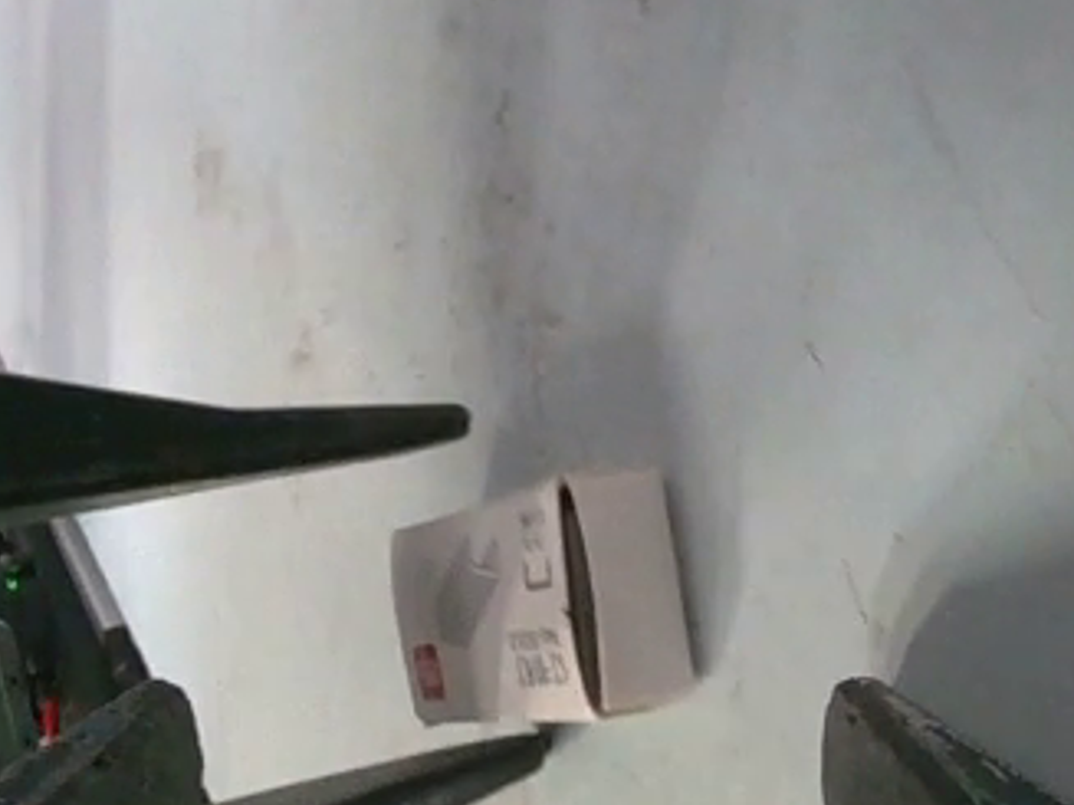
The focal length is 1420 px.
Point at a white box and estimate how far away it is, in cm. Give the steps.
Location: (533, 579)
Edges: (523, 492), (555, 720)
Apparent size = √((555 - 523)² + (720 - 492)²) = 230 px
Physical size ≈ 3.0 cm
Depth = focal length × physical size / apparent size = 1420 × 3.0 / 230 = 18.5 cm
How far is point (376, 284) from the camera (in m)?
0.25
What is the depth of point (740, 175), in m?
0.16
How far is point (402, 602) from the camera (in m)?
0.22
